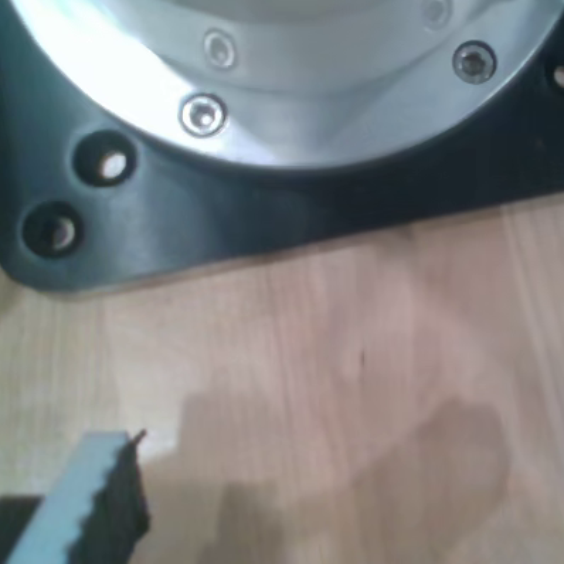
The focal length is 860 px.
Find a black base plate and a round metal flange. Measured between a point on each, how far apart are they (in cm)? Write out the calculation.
Black base plate: at (183, 213), depth ≈ 17.6 cm
Round metal flange: at (337, 88), depth ≈ 16.7 cm
Gap in the image plane ≈ 4.0 cm
Depth gap = 17.6 − 16.7 = 0.9 cm
Straight-line distance = √(gap in the image plane² + depth gap²) = √(4.0² + 0.9²) = 4.1 cm
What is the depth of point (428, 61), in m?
0.169
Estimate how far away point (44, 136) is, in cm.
17.7
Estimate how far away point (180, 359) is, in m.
0.177
